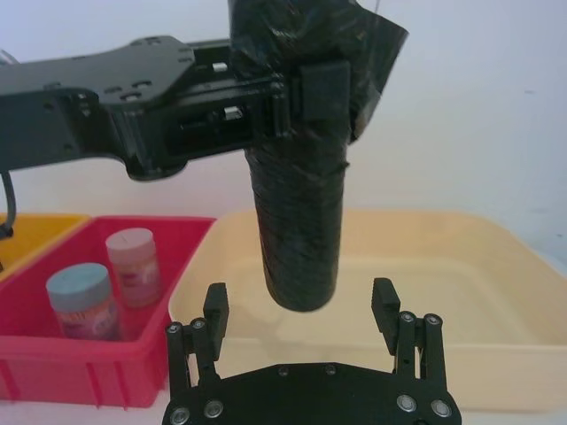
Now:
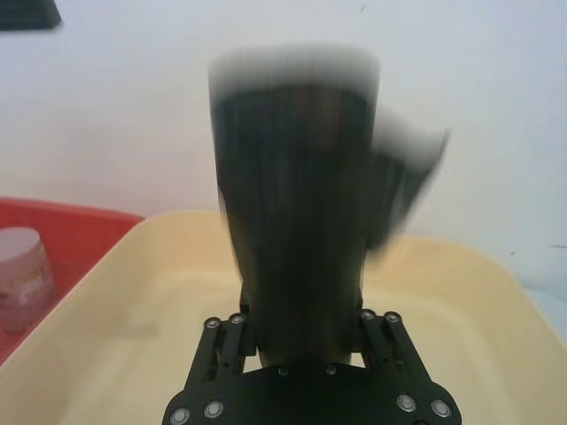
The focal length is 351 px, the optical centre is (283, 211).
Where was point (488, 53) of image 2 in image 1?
[456, 71]
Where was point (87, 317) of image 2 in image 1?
[199, 281]
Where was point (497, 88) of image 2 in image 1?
[467, 95]
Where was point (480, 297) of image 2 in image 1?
[481, 249]
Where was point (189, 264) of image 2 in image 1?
[251, 254]
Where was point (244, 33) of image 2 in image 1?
hidden
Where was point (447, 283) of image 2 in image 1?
[455, 244]
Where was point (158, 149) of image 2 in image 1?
[217, 168]
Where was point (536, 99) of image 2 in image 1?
[496, 99]
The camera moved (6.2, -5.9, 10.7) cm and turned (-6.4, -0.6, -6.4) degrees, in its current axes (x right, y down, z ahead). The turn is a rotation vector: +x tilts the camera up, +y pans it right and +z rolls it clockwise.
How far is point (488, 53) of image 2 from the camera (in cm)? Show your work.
Same point in image 1: (456, 71)
Lens distortion: small
Without the rotation = (456, 71) rotated by (6.4, 0.6, 6.4) degrees = (487, 44)
Shift in y = 44 - 53 = -9 px, too small to triangulate
Depth by eye ≈ 32.1 cm
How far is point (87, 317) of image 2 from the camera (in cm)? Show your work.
Same point in image 1: (199, 281)
Lens distortion: small
Without the rotation = (199, 281) rotated by (6.4, 0.6, 6.4) degrees = (199, 232)
Shift in x = 199 - 87 = 112 px
Pixels from centre = 199 - 283 = -84 px
Depth = (focal length · move right - pixels from centre · move ahead) / shift = (351 · 6.2 - (-84) · 10.7) / 112 = (2176.2 - (-898.8)) / 112 = 3075 / 112 = 27.5 cm
